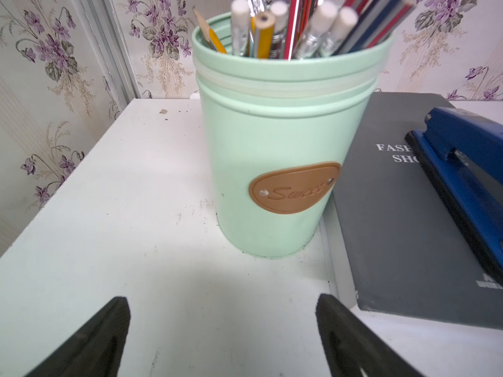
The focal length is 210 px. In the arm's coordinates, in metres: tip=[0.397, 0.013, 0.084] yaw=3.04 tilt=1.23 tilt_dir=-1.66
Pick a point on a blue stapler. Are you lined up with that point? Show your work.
Blue stapler: pixel (461, 136)
Spot straight below the gripper: (228, 341)
Offset right in the picture ≈ 0.189 m
Offset up in the picture ≈ 0.112 m
Picture right, in the arm's axes = (cos(yaw), sin(yaw)) = (cos(3.04), sin(3.04)) = (-0.995, 0.101)
Picture up, in the arm's axes = (-sin(yaw), cos(yaw)) = (-0.101, -0.995)
Move = offset right · picture right + offset up · picture up = 0.189 · (-0.995, 0.101) + 0.112 · (-0.101, -0.995) = (-0.199, -0.092) m
New position = tip + move = (0.397, 0.013) + (-0.199, -0.092) = (0.198, -0.079) m
Length of the move = √((-0.199)² + (-0.092)²) = 0.219 m
Lined up (within 0.02 m)? 0.219 ≥ 0.02, so no
